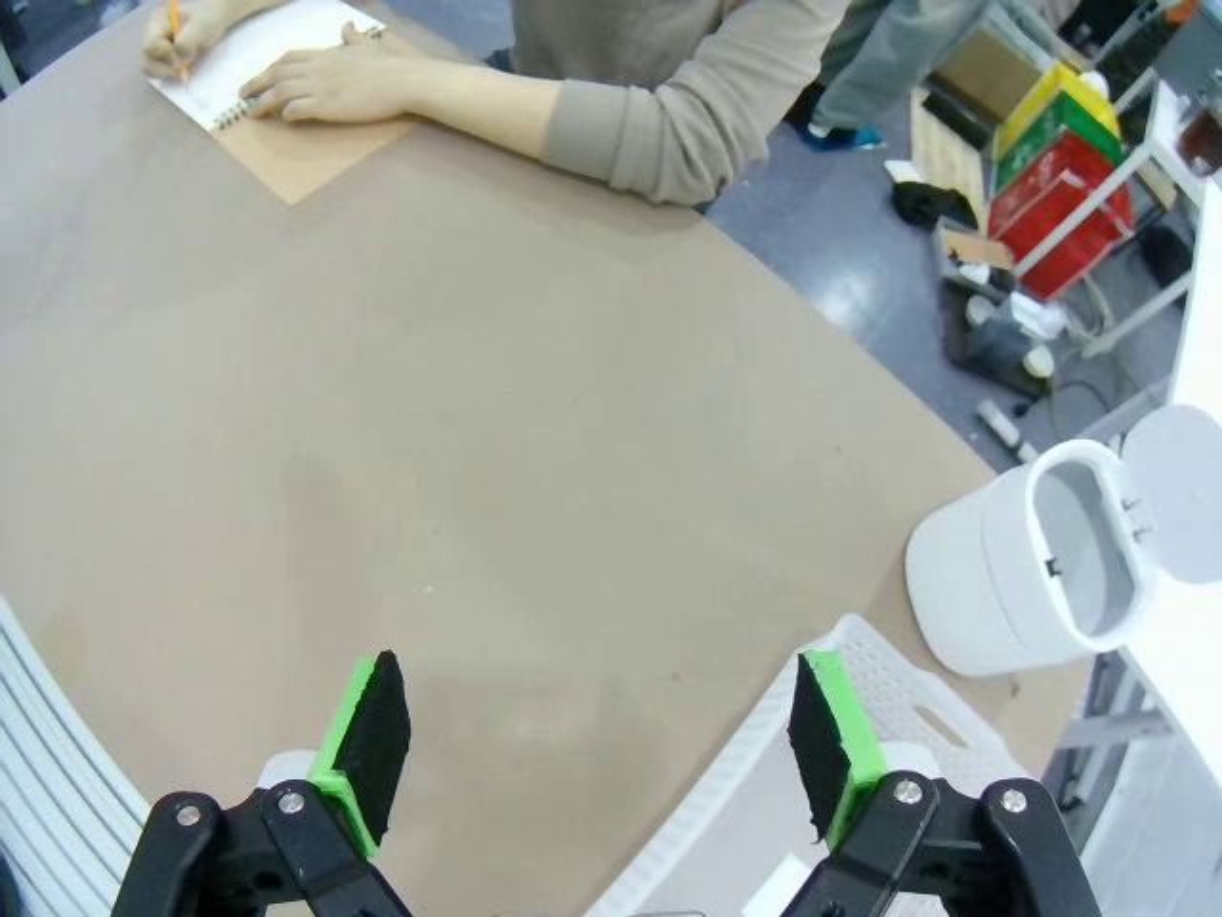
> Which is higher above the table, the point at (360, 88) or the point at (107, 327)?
the point at (360, 88)
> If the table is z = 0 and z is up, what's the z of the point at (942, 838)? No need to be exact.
335mm
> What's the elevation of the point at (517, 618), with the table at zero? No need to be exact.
0mm
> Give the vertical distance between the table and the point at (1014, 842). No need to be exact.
346mm
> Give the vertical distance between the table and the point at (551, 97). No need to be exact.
60mm
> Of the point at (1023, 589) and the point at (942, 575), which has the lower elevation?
the point at (942, 575)
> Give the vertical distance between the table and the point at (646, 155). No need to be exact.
52mm
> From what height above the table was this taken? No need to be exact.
421mm
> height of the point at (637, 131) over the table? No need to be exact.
66mm
